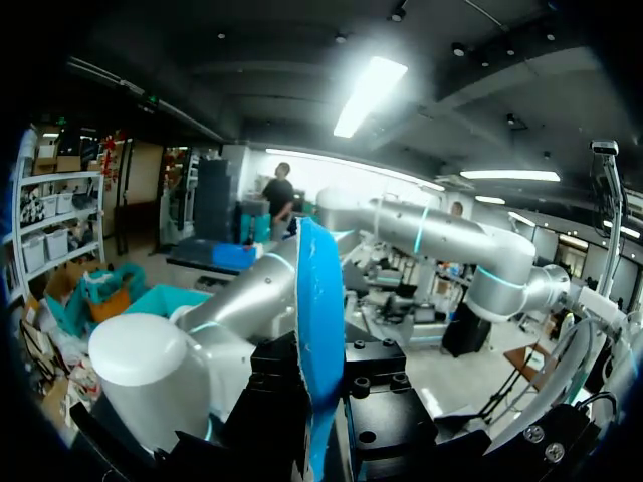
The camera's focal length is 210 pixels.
the point at (328, 138) vs the point at (387, 84) farther ... the point at (328, 138)
camera-to-point at (400, 104) distance ... 240 centimeters
viewer distance to the point at (200, 94) ... 258 centimeters
point-to-point distance the point at (200, 94)–the point at (228, 137) ... 161 centimeters
foreground pick, the point at (160, 228) vs the point at (228, 137) ... the point at (160, 228)
the point at (406, 288) camera range ... 230 centimeters
the point at (387, 84) → the point at (400, 104) length ... 148 centimeters
3D distance between the point at (328, 138) and the point at (406, 288) ... 400 centimeters
